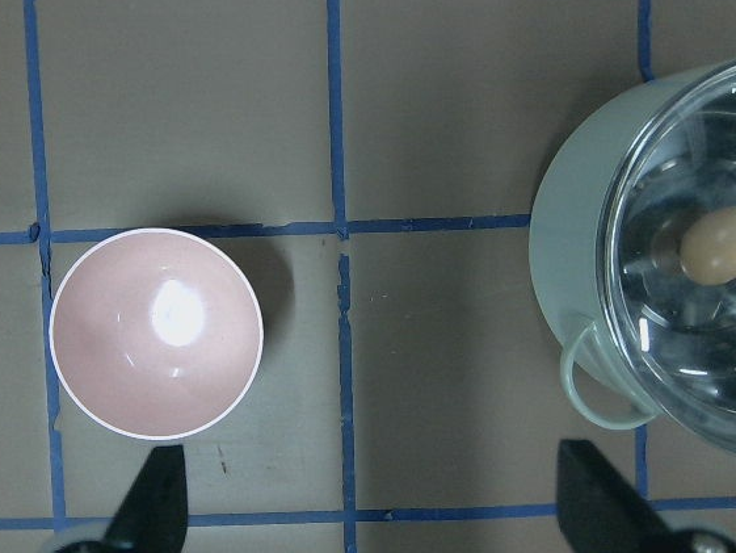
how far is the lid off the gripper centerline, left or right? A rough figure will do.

right by 9 in

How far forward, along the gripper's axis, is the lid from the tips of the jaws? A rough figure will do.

10 in

